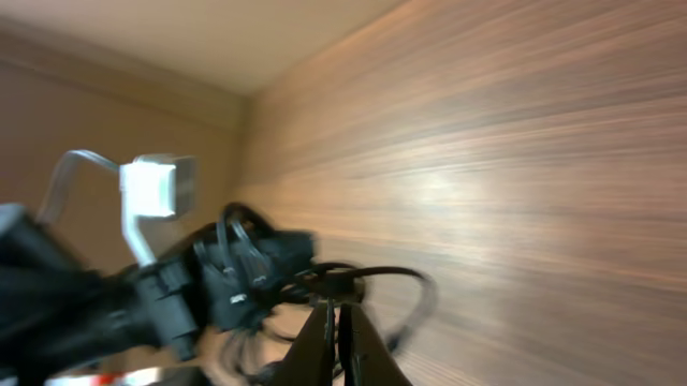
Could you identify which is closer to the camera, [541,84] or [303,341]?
[303,341]

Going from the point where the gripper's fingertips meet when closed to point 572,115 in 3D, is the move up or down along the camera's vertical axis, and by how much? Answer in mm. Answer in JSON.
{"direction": "up", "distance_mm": 112}

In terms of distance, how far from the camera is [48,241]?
0.226m

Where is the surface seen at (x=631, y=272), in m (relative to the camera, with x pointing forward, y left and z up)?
(0.285, -0.242, -0.067)

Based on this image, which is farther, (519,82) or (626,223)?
(519,82)

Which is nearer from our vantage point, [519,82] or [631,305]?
[631,305]

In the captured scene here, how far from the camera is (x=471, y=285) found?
1.306 feet

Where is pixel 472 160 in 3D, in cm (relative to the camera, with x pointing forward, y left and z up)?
(42.7, -16.3, 3.9)

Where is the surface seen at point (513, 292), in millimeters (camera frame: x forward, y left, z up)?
(359, -180, -104)

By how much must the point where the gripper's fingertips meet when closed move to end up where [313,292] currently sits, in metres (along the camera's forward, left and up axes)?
(0.150, 0.018, -0.035)

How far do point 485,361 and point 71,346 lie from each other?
374 mm

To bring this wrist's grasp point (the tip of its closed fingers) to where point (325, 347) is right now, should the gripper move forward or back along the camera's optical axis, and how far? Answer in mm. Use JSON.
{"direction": "back", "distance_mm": 26}

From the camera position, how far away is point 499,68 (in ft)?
1.369

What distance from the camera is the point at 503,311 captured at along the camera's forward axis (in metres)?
0.364

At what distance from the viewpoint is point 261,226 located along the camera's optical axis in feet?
0.843

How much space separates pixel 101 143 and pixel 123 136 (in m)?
0.052

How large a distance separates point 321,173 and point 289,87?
0.325 meters

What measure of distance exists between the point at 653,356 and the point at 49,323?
1.453 ft

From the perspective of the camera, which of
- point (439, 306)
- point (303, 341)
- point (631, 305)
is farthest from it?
point (439, 306)

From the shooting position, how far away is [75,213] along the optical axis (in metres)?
0.815

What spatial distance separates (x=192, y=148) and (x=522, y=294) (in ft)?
2.879

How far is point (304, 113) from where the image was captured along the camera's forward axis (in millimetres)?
812

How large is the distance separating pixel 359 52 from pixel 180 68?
51.4 cm

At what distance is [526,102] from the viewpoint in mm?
384

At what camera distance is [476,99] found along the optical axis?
1.437ft

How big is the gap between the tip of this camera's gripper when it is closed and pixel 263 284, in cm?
15.6

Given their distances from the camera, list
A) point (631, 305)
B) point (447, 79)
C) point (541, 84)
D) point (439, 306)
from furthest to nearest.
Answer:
point (447, 79) → point (439, 306) → point (541, 84) → point (631, 305)
